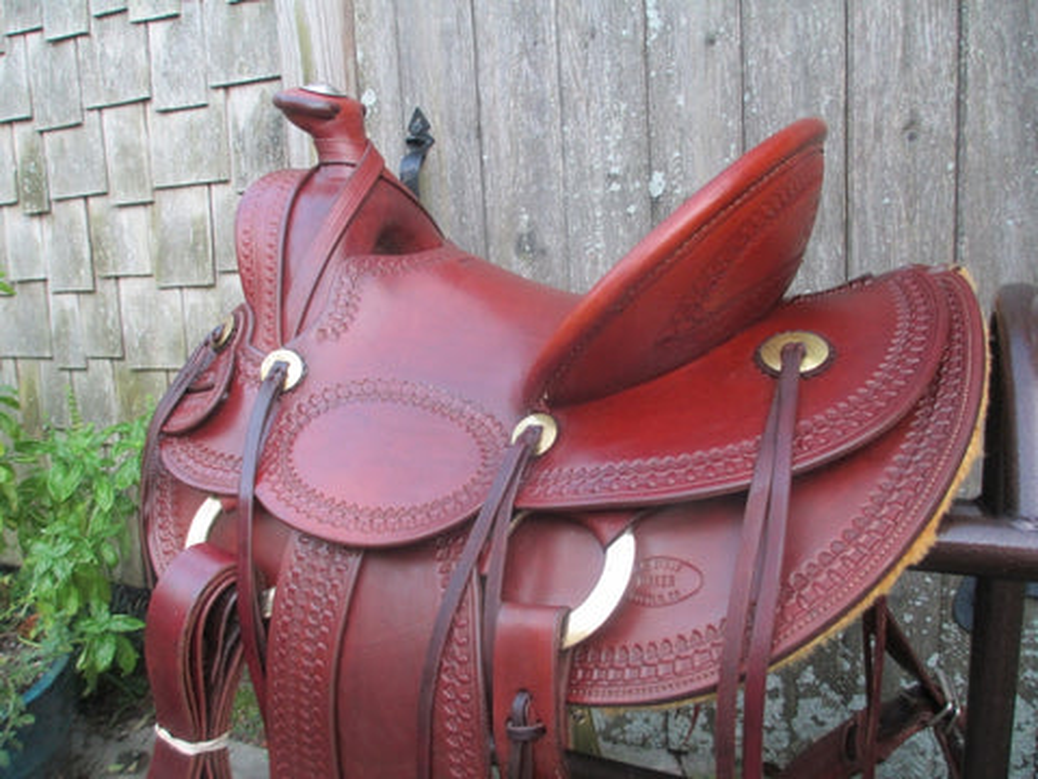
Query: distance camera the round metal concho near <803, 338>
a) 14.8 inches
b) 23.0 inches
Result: b)
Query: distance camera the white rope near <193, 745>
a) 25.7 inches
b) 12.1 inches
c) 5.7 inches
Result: a)
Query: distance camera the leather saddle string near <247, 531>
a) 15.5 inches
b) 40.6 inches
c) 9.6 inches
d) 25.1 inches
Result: d)
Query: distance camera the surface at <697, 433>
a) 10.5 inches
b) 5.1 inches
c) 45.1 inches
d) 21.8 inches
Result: d)
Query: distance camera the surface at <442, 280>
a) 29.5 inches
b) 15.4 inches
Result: a)
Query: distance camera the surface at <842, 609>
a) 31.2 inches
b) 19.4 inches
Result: b)
